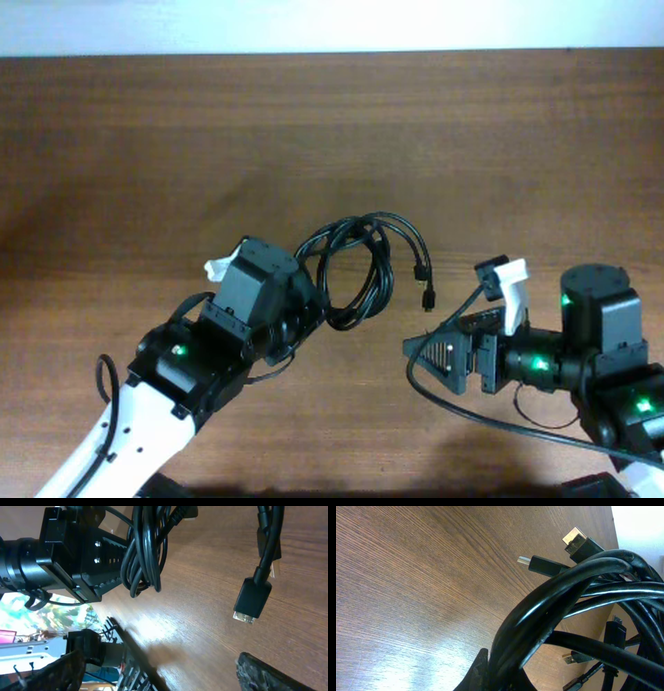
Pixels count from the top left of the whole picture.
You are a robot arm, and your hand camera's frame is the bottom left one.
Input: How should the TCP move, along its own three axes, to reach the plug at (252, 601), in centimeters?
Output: Go 5.2 centimeters right, 3.0 centimeters up and 1.4 centimeters forward.
